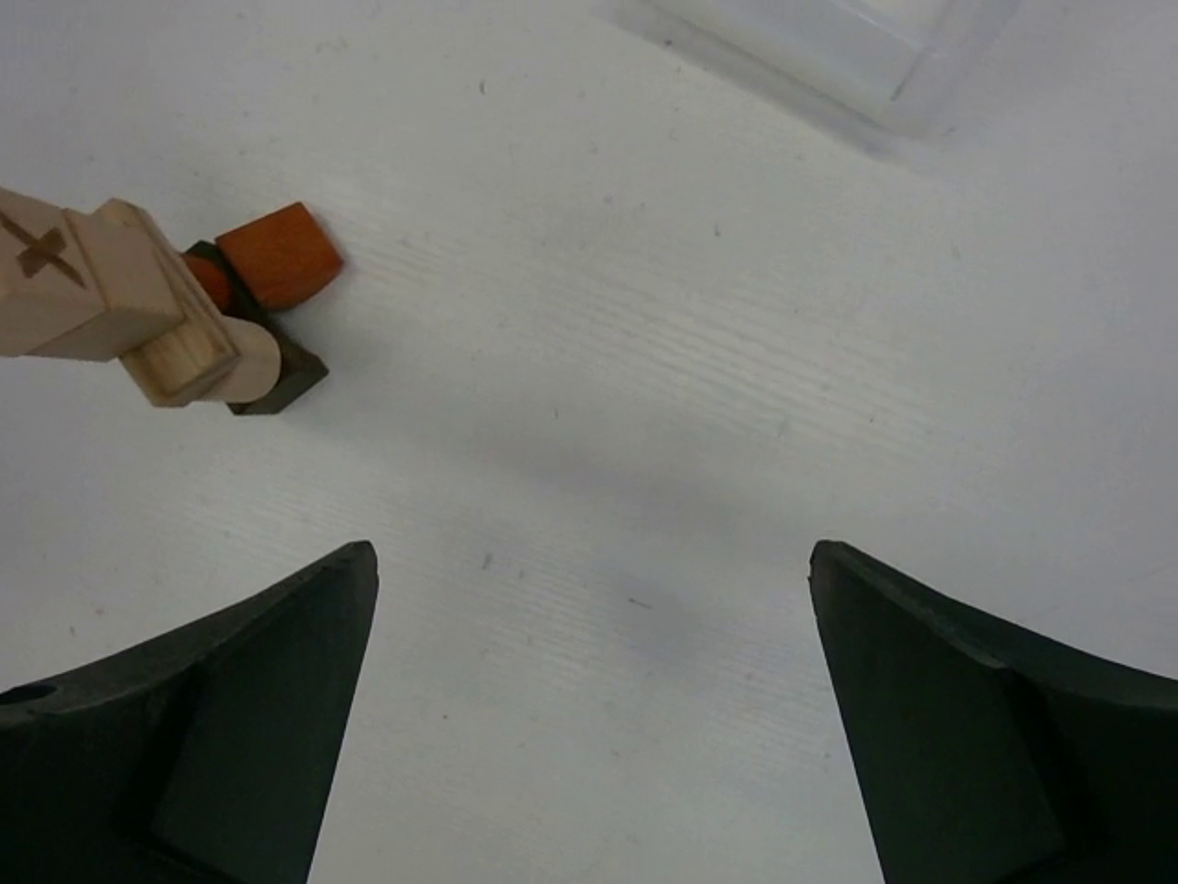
As for the tan block at x=50, y=295 and the orange block at x=284, y=256, the farther away is the orange block.
The span of the orange block at x=284, y=256 from edge to edge is 0.03 metres.
